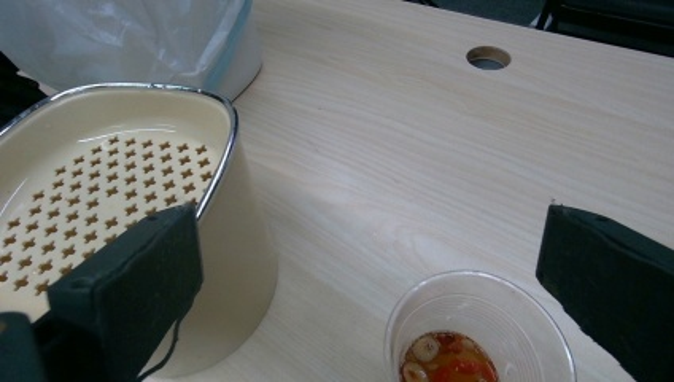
<question>Need the farther of pixel (x=334, y=360) and pixel (x=226, y=64) from the camera.</question>
<answer>pixel (x=226, y=64)</answer>
<question>0.4 metres: is pixel (x=412, y=175) farther than that from the camera?</question>
<answer>no</answer>
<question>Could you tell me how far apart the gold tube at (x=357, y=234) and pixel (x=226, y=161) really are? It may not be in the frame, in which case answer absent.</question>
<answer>absent</answer>
<question>What is the depth value of the strainer bowl at (x=120, y=198)? It may not be in the frame, in which case answer absent.</question>
<answer>0.188 metres</answer>
